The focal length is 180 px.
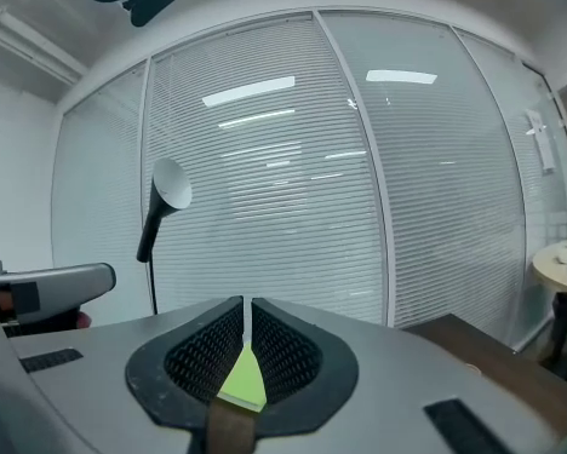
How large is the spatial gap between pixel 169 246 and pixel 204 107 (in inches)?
26.09

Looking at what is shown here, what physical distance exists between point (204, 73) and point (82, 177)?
97.6cm

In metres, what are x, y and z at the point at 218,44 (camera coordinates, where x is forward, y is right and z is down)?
(0.660, -0.301, -0.988)

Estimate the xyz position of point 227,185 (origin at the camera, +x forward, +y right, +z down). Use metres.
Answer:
(0.688, -0.222, -0.163)

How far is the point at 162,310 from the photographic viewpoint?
0.703 meters

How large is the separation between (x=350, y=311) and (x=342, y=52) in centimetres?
114.5

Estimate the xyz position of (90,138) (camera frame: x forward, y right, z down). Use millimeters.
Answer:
(667, -1197, -542)

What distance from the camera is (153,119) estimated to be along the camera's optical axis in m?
0.674

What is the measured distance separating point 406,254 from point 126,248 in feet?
4.071

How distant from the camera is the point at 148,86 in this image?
65.9 centimetres

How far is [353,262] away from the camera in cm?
69.9

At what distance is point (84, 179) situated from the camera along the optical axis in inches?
26.61

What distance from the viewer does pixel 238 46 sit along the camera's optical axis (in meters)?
0.662

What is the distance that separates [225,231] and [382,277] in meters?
0.642

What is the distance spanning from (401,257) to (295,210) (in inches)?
18.11

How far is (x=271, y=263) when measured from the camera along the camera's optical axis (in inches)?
27.53

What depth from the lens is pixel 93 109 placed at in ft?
2.160

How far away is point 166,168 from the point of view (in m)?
0.387
